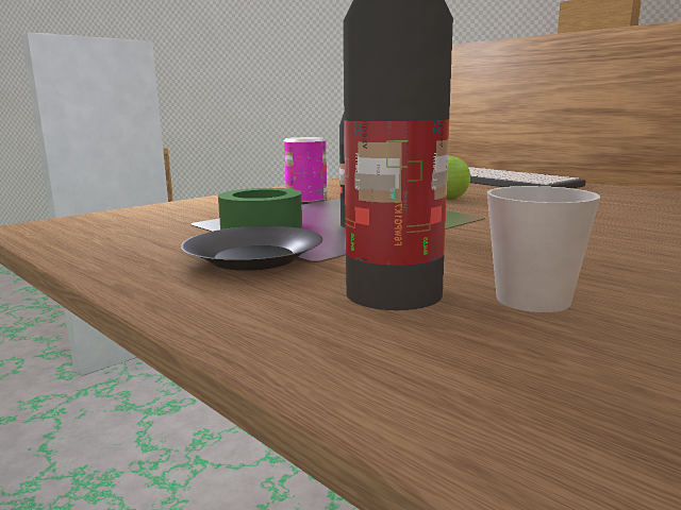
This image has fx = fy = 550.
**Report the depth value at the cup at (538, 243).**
Close to 16.9 in.

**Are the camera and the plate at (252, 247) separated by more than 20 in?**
yes

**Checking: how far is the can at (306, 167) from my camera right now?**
Roughly 36.9 in.

